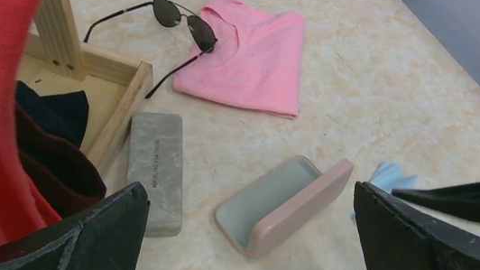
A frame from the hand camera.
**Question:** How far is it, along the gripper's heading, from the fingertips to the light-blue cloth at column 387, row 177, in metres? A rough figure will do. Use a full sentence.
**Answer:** The approach-axis offset between the TCP and the light-blue cloth at column 387, row 177 is 0.23 metres.

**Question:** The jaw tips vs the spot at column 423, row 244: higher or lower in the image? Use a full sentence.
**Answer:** In the image, the jaw tips appear higher than the spot at column 423, row 244.

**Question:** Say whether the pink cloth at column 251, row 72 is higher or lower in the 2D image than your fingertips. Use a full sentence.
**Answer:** The pink cloth at column 251, row 72 is higher in the 2D image.

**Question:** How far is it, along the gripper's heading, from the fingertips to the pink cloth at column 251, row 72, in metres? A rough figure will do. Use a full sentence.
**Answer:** The approach-axis offset between the TCP and the pink cloth at column 251, row 72 is 0.37 metres.

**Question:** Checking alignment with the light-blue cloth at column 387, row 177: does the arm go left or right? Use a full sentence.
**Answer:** To reach the light-blue cloth at column 387, row 177, the hand has to go right.

